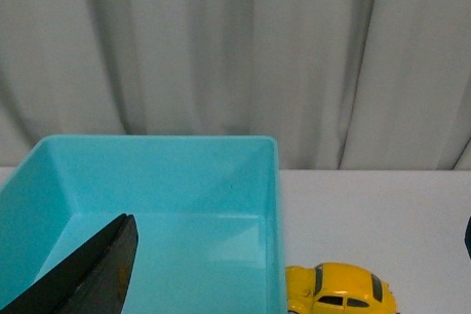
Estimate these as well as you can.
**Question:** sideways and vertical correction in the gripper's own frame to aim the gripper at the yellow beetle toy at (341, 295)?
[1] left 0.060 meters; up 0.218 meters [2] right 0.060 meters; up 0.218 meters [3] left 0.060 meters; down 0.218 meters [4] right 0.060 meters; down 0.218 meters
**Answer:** [4]

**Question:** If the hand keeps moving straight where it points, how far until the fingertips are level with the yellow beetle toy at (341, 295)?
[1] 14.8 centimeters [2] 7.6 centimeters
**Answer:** [1]

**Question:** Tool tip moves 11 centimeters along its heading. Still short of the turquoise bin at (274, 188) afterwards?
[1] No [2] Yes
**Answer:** [2]

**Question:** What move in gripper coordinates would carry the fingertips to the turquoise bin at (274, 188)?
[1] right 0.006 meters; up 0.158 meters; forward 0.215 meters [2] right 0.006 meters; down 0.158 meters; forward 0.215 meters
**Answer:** [2]

